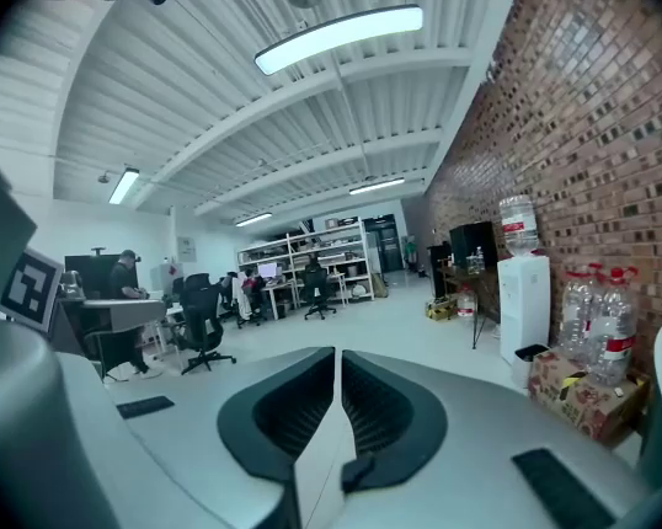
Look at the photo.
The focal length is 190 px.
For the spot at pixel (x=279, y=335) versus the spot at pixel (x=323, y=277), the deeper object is the spot at pixel (x=323, y=277).
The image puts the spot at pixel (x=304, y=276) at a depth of 11.5 ft.
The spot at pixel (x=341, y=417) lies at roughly 3.5 ft from the camera.
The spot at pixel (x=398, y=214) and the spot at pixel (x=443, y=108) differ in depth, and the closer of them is the spot at pixel (x=443, y=108).
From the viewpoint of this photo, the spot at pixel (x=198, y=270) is 12.8 ft away.
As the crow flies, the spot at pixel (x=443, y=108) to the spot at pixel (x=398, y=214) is 11.1 ft.
